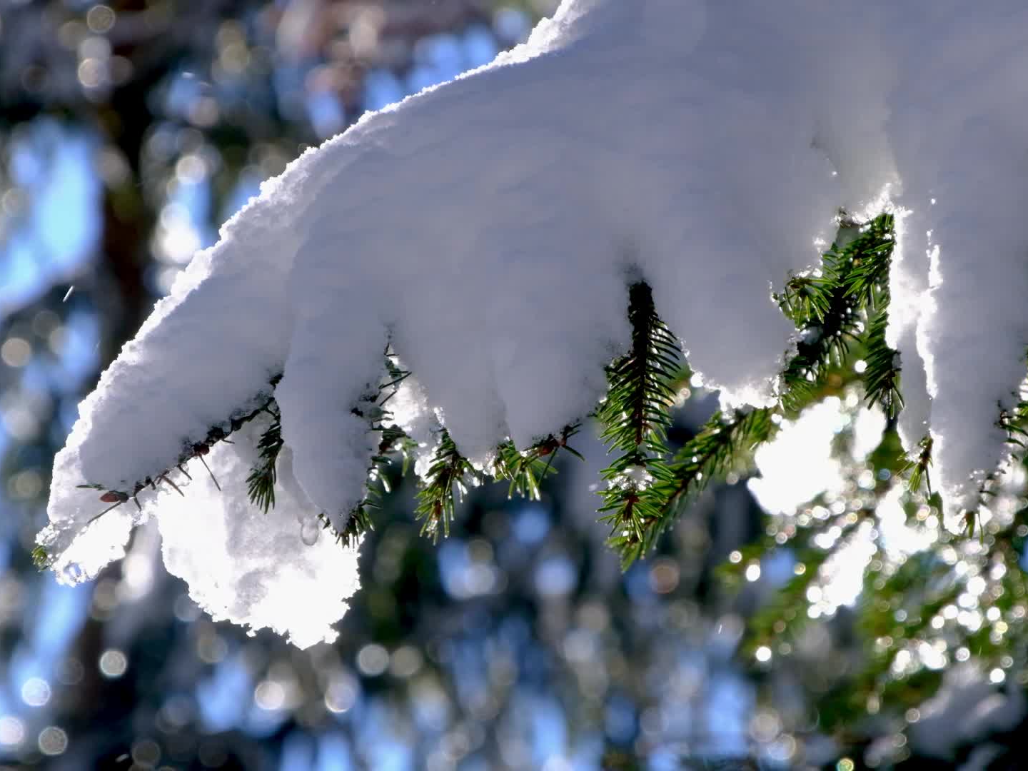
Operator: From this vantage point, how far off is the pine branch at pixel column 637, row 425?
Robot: 65 centimeters
